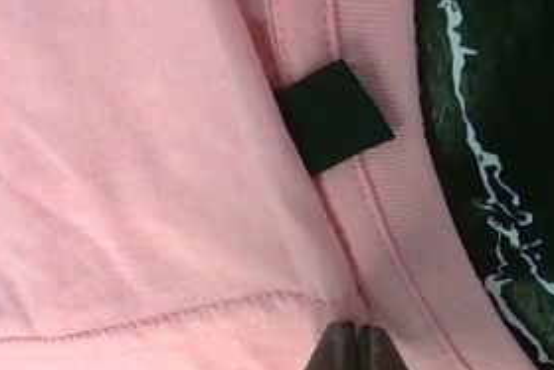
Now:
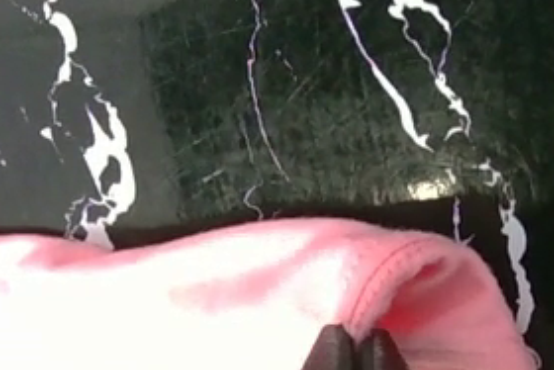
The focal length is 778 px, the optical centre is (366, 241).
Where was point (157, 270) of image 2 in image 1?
out of view
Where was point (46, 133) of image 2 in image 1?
out of view
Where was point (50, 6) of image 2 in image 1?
out of view
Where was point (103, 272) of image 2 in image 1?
out of view
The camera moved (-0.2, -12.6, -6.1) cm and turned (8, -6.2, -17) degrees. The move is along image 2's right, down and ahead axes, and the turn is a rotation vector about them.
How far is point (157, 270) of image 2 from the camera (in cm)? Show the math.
In image 1: out of view, so can't triangulate
Estimated depth ≈ 18.0 cm
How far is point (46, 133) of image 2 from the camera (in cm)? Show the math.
In image 1: out of view, so can't triangulate
Estimated depth ≈ 20.0 cm
